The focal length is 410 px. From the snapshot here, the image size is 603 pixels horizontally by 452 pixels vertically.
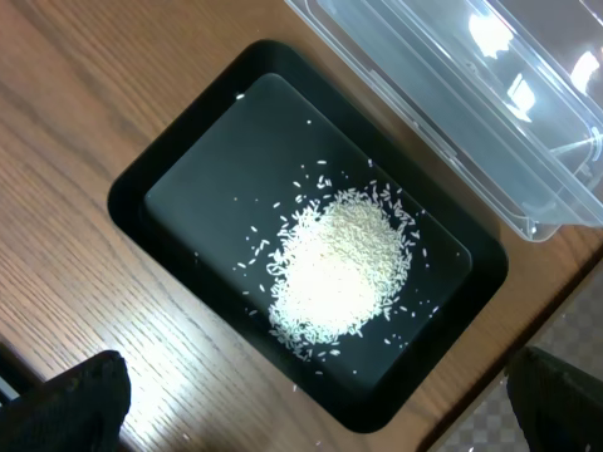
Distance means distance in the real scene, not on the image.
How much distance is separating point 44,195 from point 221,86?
0.169 metres

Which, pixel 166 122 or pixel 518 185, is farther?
pixel 166 122

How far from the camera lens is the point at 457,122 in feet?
1.045

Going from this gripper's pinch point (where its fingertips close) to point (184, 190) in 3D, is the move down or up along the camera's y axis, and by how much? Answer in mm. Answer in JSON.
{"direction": "up", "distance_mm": 64}

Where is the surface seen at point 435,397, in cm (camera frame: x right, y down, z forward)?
(11.6, 14.9, 34.9)

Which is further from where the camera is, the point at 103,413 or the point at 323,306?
the point at 323,306

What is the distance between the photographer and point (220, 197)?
0.343m

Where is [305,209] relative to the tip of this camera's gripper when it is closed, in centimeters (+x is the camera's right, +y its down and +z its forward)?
(0.2, -4.8, 25.2)

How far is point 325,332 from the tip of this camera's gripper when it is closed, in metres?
0.256

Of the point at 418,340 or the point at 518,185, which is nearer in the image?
the point at 518,185

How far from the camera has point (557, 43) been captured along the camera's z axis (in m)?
0.339

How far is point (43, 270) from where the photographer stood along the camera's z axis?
0.333 meters

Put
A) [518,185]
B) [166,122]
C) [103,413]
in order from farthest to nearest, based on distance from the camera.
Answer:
1. [166,122]
2. [518,185]
3. [103,413]

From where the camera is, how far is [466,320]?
34.2 cm

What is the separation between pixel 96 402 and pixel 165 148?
28.1cm

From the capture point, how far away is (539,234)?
0.359m

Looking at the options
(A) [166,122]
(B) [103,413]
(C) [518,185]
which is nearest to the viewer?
(B) [103,413]

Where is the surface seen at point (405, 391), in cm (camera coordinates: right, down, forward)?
(8.6, 13.7, 33.5)

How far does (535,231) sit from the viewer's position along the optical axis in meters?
0.359

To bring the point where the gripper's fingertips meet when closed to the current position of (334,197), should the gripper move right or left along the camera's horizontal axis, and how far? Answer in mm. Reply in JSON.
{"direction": "right", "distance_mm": 26}

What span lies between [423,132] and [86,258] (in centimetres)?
30.5

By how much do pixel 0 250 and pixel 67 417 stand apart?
1.066 feet

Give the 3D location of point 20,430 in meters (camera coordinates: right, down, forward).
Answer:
(-0.043, 0.031, 0.064)

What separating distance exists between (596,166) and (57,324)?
480 mm

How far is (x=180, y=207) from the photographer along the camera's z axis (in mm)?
341

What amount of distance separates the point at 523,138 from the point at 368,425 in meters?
0.248

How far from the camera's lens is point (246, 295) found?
341mm
